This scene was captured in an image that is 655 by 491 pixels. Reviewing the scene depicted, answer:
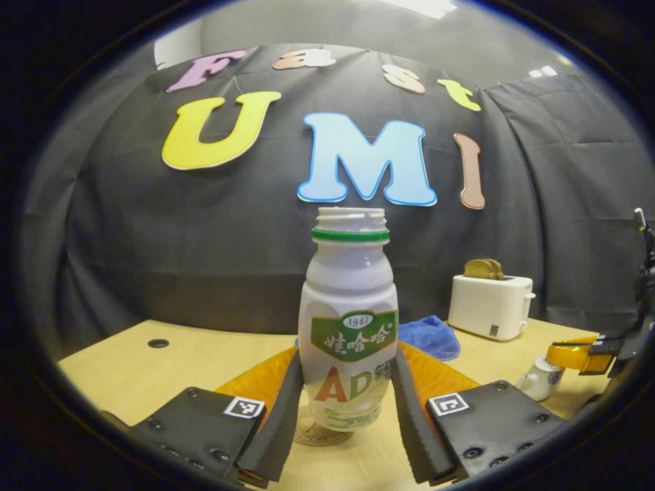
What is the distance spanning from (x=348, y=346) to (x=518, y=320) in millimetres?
554

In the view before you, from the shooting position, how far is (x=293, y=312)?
51.8 cm

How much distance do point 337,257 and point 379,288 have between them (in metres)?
0.024

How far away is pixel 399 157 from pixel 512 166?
60.2 cm

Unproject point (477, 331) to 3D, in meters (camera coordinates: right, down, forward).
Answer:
(0.389, 0.258, 0.438)

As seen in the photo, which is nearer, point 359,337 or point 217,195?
point 359,337

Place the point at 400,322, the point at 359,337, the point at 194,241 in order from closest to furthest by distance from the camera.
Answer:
1. the point at 359,337
2. the point at 194,241
3. the point at 400,322

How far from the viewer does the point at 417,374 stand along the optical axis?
8.5 centimetres

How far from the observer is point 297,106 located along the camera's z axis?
1.671 ft

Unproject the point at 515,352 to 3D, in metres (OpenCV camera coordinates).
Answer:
(0.416, 0.275, 0.294)

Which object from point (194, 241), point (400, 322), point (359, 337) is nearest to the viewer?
point (359, 337)

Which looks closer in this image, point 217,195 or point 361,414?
point 361,414

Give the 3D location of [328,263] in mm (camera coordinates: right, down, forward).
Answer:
(0, 9, 94)

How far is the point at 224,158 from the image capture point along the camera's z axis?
1.543 feet

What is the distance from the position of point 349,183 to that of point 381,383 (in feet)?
1.594

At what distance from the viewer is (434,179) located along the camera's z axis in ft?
1.843

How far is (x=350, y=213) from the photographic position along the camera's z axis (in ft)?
0.307

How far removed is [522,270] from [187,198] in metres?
1.177

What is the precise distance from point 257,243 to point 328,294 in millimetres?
431

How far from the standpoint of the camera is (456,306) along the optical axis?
52.9 centimetres

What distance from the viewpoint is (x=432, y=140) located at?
568 mm

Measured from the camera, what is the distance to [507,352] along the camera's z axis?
307 mm
